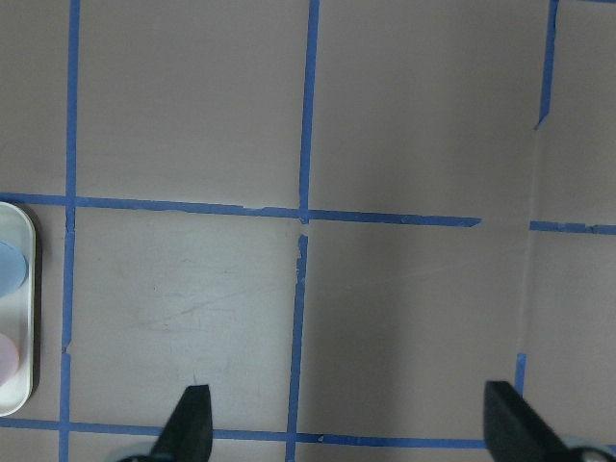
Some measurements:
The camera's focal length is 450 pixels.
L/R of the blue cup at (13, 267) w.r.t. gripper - left
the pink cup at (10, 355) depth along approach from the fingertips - 0.278 m
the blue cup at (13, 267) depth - 0.441 m
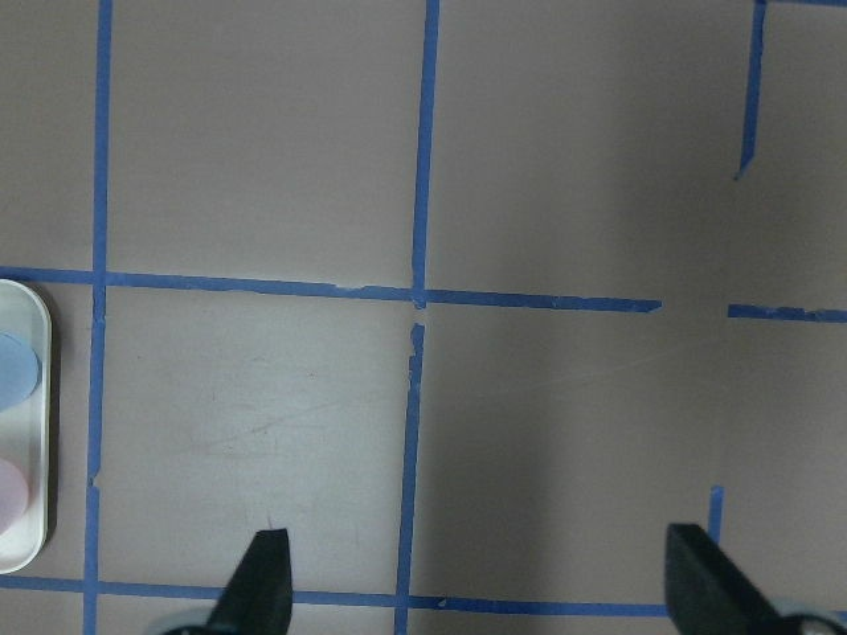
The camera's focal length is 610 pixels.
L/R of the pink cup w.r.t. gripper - left
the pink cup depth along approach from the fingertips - 0.281 m
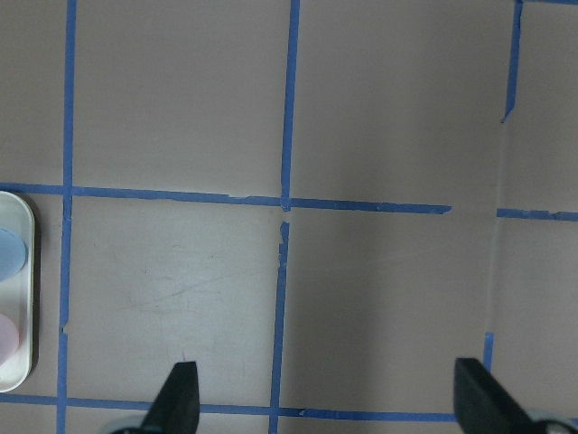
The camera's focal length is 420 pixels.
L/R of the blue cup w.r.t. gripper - left
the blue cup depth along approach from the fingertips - 0.280 m
